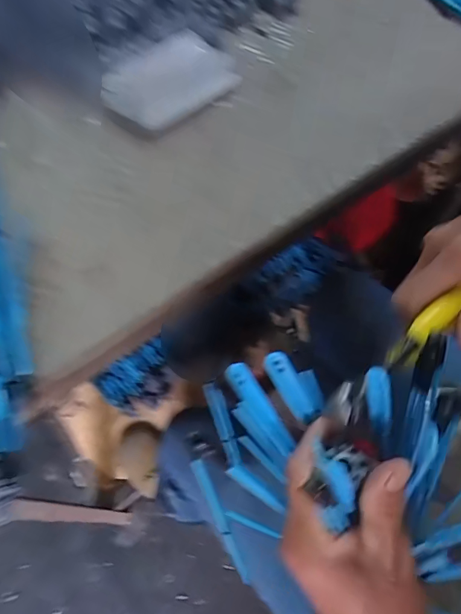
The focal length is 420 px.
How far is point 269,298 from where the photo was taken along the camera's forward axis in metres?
0.867

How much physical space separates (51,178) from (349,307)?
393mm

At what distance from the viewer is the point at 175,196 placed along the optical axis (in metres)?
0.353

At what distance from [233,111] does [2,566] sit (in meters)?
0.954

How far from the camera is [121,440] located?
0.841 metres

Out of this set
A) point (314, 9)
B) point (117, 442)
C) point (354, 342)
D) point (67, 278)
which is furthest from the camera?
point (117, 442)

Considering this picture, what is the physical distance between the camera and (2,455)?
0.235 metres

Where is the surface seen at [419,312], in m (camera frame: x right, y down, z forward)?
(0.109, 0.003, 0.245)

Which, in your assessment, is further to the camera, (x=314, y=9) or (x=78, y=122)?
(x=314, y=9)

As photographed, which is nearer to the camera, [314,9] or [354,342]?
[314,9]

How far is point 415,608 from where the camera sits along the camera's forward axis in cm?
20.0

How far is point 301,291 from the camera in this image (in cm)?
87.9

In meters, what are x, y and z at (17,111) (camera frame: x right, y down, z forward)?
(-0.204, -0.187, 0.405)

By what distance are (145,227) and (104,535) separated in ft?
2.616

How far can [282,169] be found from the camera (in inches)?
14.56

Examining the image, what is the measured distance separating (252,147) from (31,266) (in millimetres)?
212

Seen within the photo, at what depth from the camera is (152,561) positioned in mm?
875

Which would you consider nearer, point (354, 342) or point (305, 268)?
point (354, 342)

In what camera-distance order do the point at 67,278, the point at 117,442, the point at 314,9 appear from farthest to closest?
the point at 117,442 > the point at 314,9 > the point at 67,278

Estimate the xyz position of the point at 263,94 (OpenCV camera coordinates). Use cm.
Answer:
(3.2, -20.8, 41.4)

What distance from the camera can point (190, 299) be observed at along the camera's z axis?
0.328m

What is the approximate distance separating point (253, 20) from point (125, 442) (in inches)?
28.92

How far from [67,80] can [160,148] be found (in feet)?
0.399
